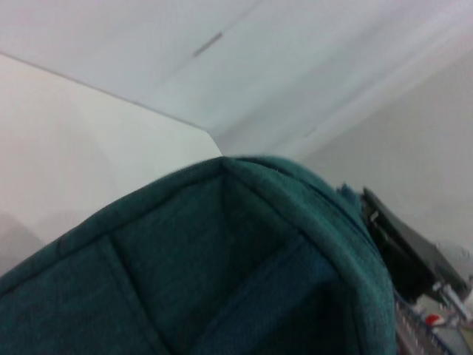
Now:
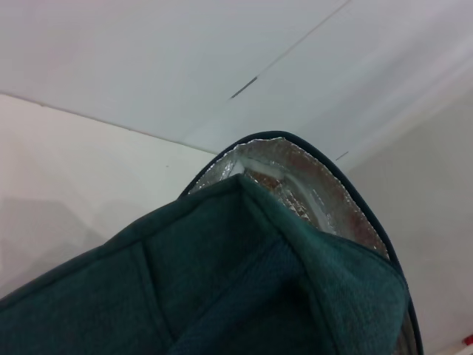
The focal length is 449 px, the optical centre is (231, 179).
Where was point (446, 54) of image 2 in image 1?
[420, 29]
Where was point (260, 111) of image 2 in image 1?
[227, 75]
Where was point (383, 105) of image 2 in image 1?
[353, 80]
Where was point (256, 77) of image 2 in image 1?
[221, 33]
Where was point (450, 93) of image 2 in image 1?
[420, 73]
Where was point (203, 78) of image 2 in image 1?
[164, 30]
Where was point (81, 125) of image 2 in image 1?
[23, 73]
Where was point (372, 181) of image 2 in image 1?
[338, 159]
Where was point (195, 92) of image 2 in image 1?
[155, 46]
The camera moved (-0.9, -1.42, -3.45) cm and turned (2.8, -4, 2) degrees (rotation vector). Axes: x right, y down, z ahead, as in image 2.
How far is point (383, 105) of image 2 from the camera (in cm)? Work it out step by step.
In image 1: (353, 80)
Lens distortion: small
Corrected for the turn = (353, 80) rotated by (-2.8, 4, -2) degrees = (383, 96)
Disparity in y = 96 - 105 = -9 px, too small to triangulate
Estimated depth: about 101.4 cm
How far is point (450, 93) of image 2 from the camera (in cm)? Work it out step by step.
In image 1: (420, 73)
Lens distortion: small
Corrected for the turn = (420, 73) rotated by (-2.8, 4, -2) degrees = (452, 86)
Disparity in y = 86 - 93 = -7 px, too small to triangulate
Estimated depth: about 125.4 cm
